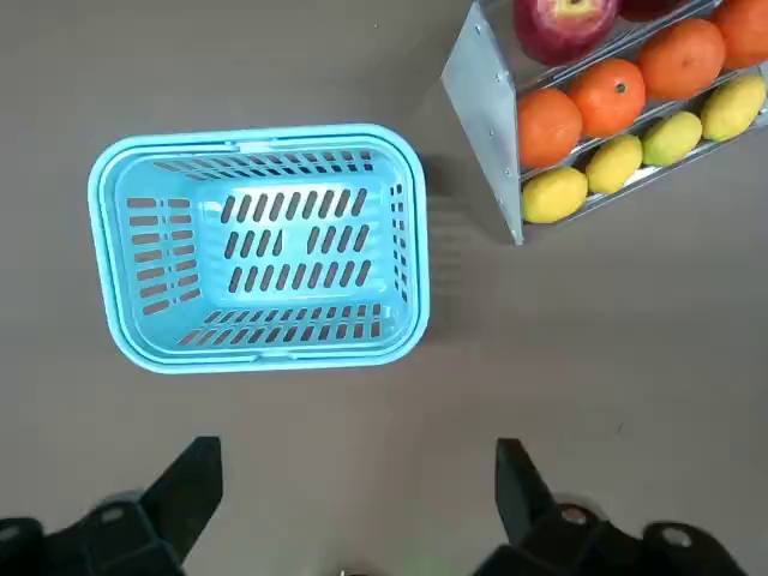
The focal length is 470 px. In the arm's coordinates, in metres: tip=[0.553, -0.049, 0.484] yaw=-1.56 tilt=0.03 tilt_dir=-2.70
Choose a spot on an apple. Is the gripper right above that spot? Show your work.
Apple: pixel (558, 30)
Going straight down, the gripper lands at: (381, 278)
Gap right in the image ≈ 0.137 m
Gap up in the image ≈ 0.216 m
Image right, in the arm's axes = (cos(yaw), sin(yaw)) = (cos(-1.56), sin(-1.56)) = (0.011, -1.000)
Image up, in the arm's axes = (-sin(yaw), cos(yaw)) = (1.000, 0.011)
Move = gap right × image right + gap up × image up = 0.137 × (0.011, -1.000) + 0.216 × (1.000, 0.011) = (0.218, -0.135) m
Target = tip + move = (0.553, -0.049) + (0.218, -0.135) = (0.771, -0.184) m
Length of the move = √(0.218² + (-0.135)²) = 0.256 m
Lined up (within 0.02 m)? 0.256 ≥ 0.02, so no
